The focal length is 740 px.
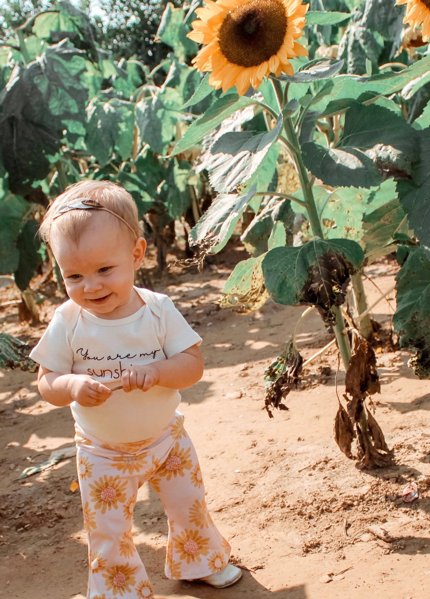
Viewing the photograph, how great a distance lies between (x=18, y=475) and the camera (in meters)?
3.18

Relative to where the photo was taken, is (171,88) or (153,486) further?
(171,88)

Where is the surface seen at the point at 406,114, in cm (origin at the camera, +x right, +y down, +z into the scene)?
(107, -103, 409)

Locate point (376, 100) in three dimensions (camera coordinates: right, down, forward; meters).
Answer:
(0.51, -0.63, 2.31)

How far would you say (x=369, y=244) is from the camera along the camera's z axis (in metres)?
2.51

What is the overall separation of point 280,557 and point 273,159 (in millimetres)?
1227

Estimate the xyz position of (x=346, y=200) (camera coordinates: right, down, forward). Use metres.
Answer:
(0.46, -0.35, 2.59)

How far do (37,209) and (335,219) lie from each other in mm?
3613

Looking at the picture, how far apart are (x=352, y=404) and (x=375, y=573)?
57 centimetres

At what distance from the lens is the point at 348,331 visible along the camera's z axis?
105 inches

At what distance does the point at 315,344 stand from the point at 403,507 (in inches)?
71.6

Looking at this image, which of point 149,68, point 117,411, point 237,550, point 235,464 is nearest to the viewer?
point 117,411

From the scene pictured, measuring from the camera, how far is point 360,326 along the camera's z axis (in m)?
3.59

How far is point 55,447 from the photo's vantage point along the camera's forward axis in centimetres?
343

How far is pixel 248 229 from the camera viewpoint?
316 cm

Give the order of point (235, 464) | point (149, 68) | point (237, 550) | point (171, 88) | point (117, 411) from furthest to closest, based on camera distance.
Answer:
point (149, 68), point (171, 88), point (235, 464), point (237, 550), point (117, 411)

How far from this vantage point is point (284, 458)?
281 centimetres

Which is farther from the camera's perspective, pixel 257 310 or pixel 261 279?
pixel 257 310

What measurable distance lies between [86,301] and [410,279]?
39.3 inches

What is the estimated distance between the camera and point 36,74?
467 cm

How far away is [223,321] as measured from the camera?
497 cm

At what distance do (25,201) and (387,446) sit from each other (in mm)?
3552

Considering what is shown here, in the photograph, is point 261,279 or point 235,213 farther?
point 261,279
